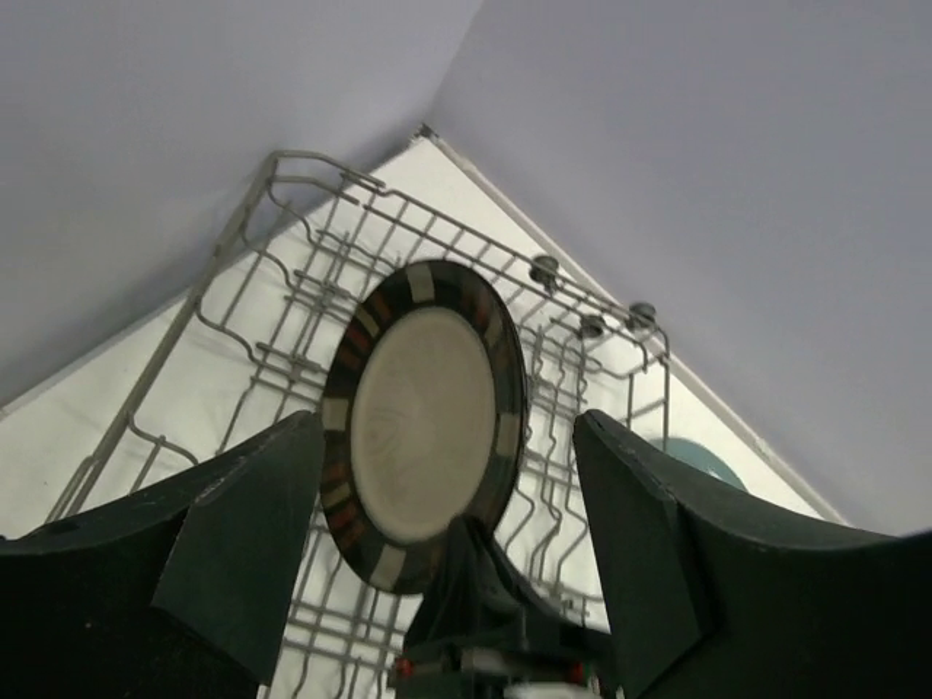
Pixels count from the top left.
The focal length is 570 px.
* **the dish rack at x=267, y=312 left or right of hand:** left
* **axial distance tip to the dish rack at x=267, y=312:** 27 centimeters
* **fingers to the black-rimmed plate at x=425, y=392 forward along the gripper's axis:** 14 centimeters
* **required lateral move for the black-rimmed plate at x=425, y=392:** left
